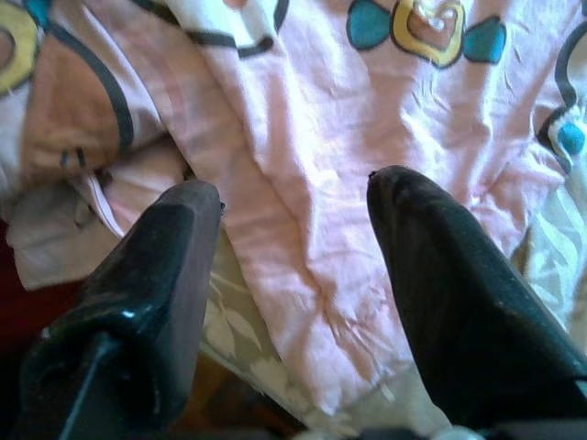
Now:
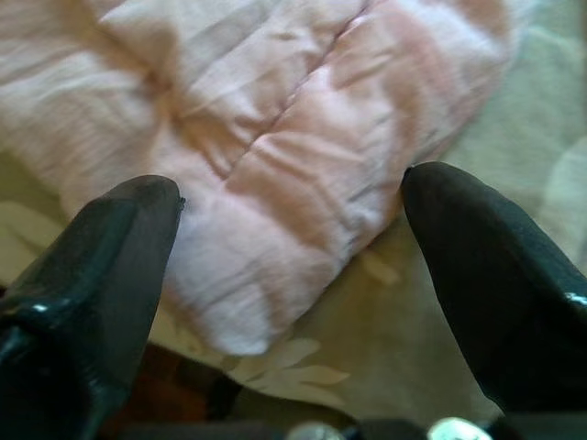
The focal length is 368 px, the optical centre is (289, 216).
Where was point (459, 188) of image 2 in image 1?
on the gripper
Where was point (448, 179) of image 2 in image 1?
on the gripper
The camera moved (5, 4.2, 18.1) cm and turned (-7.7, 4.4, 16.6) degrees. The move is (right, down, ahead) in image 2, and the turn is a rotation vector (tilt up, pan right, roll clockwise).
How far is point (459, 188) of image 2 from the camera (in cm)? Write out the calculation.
Match in image 1: it moves with the camera, so can't triangulate
Depth by eye ≈ 7.9 cm
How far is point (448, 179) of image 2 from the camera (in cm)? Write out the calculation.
Match in image 1: it moves with the camera, so can't triangulate
Depth by eye ≈ 8.3 cm
